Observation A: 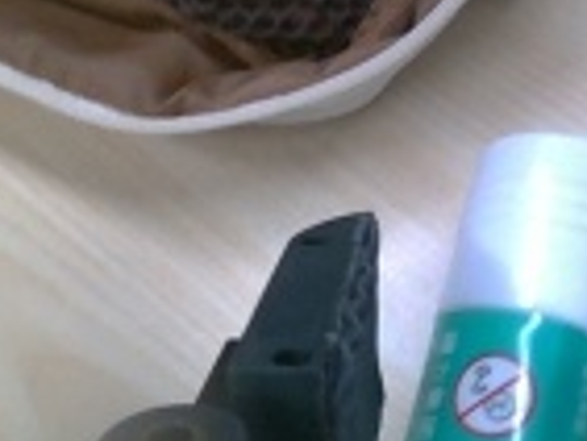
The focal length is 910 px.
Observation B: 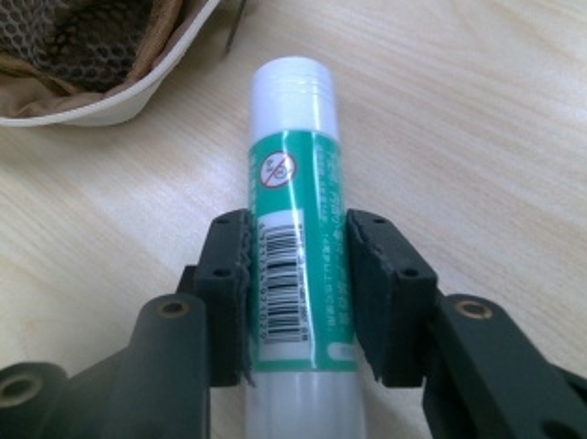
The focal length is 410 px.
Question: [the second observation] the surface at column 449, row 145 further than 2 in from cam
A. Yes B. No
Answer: A.

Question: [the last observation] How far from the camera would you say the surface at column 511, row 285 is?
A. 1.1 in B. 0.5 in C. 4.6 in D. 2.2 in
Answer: C.

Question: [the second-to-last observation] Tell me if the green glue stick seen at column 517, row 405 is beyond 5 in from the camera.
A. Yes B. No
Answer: B.

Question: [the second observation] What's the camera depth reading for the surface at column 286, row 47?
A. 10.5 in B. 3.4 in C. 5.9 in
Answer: C.

